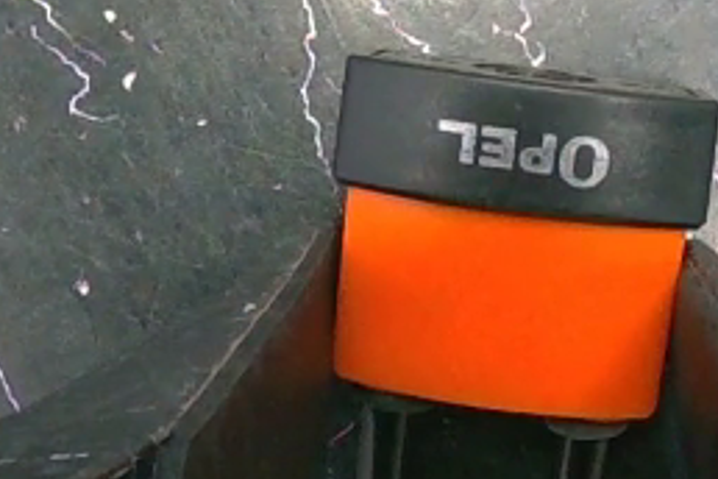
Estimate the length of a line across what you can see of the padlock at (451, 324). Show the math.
Real size ≈ 4.0 cm
Opposite edges: (337, 308), (662, 354)
Size in pixels = √((662 - 337)² + (354 - 308)²) = 328 px
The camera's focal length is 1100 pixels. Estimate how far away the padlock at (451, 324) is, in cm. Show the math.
Distance = focal length × real size / size in pixels = 1100 × 4.0 / 328 = 13.4 cm
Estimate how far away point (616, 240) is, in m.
0.131
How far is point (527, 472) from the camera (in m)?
0.153
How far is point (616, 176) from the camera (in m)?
0.128
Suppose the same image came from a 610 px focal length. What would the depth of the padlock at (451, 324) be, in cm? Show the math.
Distance = focal length × real size / size in pixels = 610 × 4.0 / 328 = 7.4 cm
